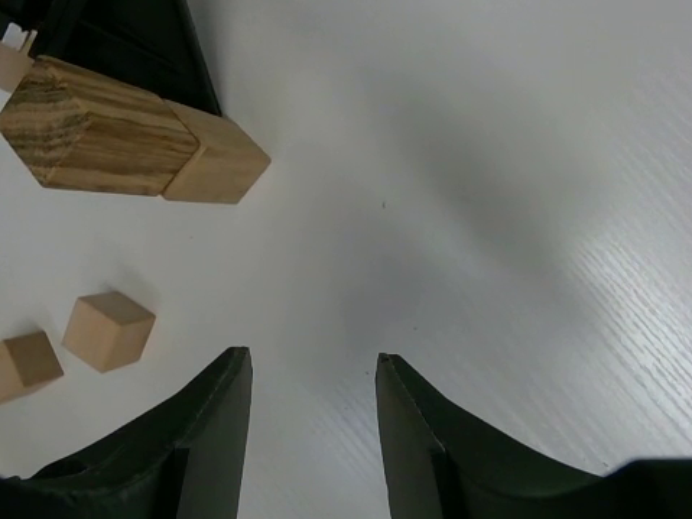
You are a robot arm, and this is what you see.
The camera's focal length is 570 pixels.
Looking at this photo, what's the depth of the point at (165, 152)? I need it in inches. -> 8.1 in from the camera.
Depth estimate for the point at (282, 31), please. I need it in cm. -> Around 27.3 cm.
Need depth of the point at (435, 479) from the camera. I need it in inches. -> The depth is 2.8 in.
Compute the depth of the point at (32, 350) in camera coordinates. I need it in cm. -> Depth: 31.3 cm.
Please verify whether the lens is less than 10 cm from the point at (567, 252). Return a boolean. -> false
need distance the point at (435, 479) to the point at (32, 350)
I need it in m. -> Around 0.308 m, point to point.
